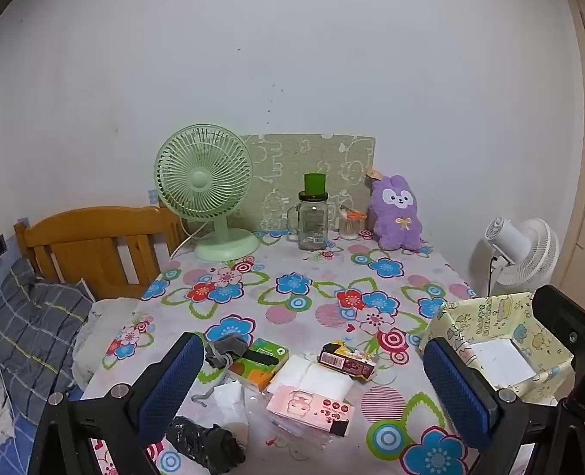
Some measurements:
Depth of the grey sock located at [228, 348] from the viewer? 32.2 centimeters
Which is nearer to the camera, would you say: the surface at [254, 175] or the surface at [465, 297]? the surface at [465, 297]
What's the distance between the grey sock located at [228, 348] and the surface at [275, 144]? 55.7 centimeters
